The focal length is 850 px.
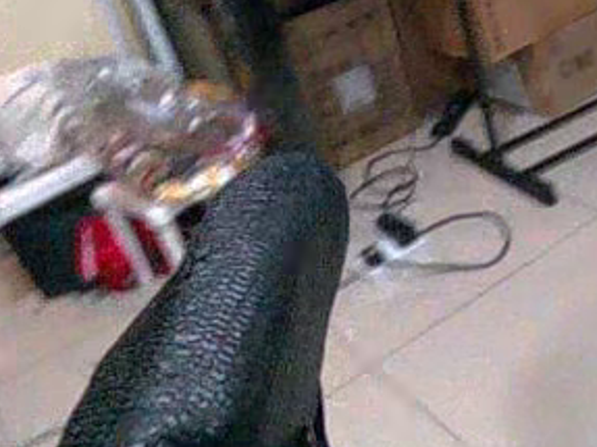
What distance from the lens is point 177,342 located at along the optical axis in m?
0.07

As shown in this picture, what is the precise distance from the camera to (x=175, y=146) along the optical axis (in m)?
1.60

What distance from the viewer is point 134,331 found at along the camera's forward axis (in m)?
0.07

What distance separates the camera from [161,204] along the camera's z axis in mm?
1628

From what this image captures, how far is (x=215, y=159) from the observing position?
162.1 centimetres

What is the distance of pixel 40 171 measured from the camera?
1.88m

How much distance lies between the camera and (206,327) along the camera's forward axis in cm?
6.8
